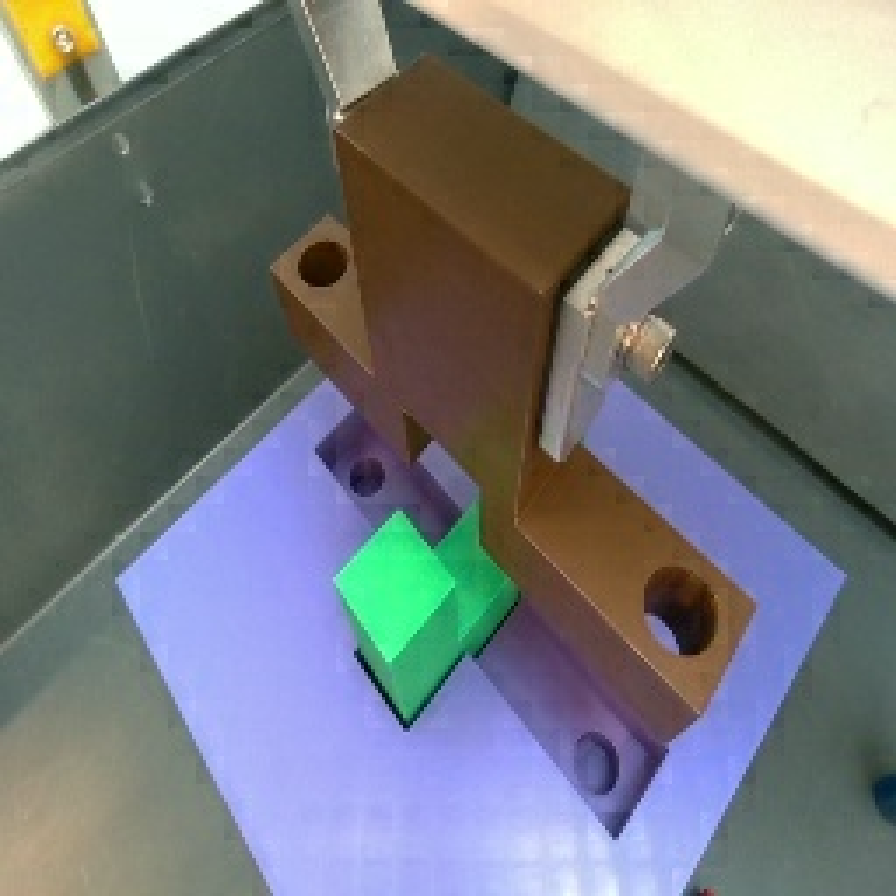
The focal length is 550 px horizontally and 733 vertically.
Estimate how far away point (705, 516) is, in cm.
24.5
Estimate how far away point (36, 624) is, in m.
0.294
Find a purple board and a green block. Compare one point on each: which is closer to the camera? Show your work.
Purple board: pixel (239, 607), depth ≈ 23.7 cm
Green block: pixel (400, 603), depth ≈ 18.0 cm
Compare the depths: 18.0 < 23.7
Closer: green block
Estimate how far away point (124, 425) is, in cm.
29.7
